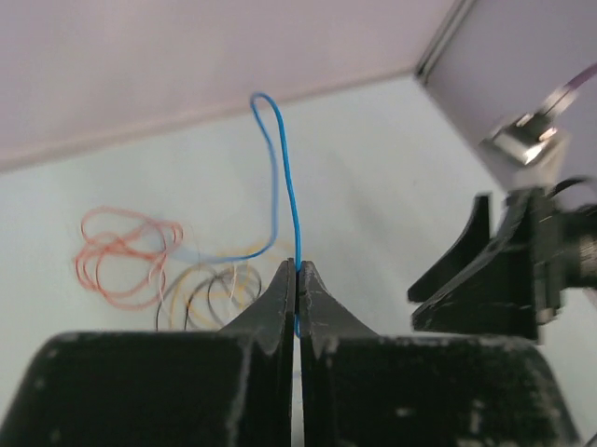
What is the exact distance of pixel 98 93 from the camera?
1.657 ft

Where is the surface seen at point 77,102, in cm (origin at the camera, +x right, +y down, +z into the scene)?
(-31.0, -17.2, 50.0)

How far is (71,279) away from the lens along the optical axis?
463 mm

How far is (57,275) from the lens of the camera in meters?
0.46

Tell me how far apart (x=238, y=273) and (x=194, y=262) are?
6.3 cm

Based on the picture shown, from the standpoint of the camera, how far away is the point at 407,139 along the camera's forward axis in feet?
2.34

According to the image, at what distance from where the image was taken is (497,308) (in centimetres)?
24.3

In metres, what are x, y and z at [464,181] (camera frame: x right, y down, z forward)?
(0.312, -0.087, 0.697)

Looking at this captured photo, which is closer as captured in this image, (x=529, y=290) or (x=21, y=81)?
(x=529, y=290)

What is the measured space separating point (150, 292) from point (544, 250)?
43.7 cm

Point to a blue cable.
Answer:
(288, 177)

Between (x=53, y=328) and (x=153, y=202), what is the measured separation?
0.20m

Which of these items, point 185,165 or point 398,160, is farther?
point 398,160

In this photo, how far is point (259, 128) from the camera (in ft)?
2.10

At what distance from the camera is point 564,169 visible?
67.3cm

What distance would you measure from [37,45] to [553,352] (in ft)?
2.72

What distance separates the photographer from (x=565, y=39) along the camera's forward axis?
0.60 meters

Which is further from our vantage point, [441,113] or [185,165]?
[441,113]
